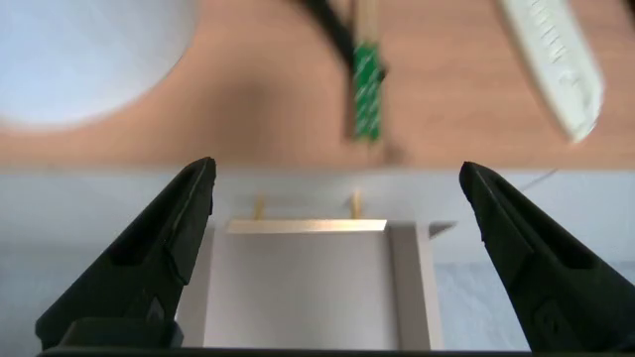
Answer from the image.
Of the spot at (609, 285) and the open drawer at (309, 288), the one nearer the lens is the spot at (609, 285).
